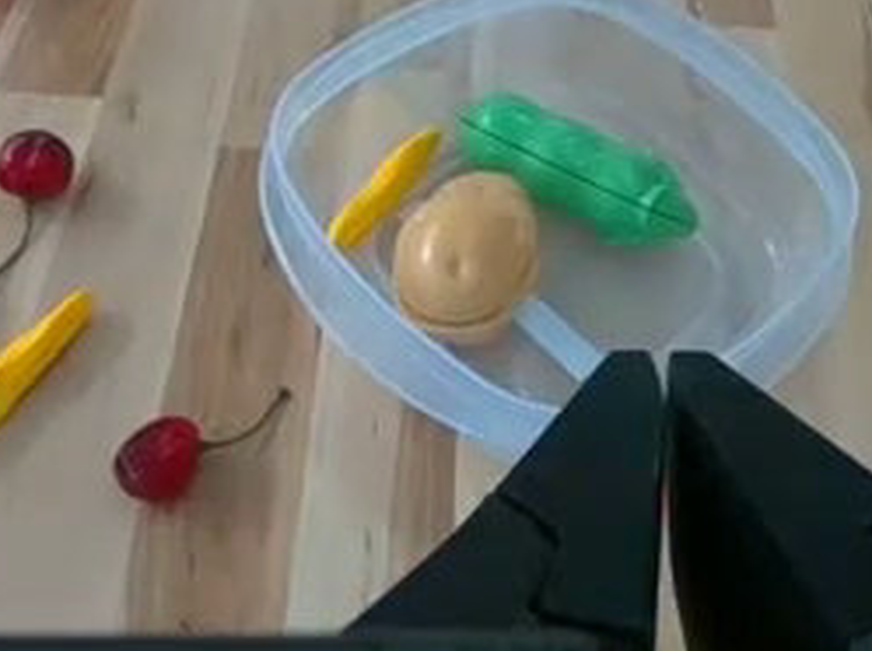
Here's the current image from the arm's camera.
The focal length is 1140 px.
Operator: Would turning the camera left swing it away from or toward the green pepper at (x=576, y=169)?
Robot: away from
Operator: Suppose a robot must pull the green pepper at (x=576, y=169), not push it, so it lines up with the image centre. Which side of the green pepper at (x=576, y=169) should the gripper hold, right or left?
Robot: left
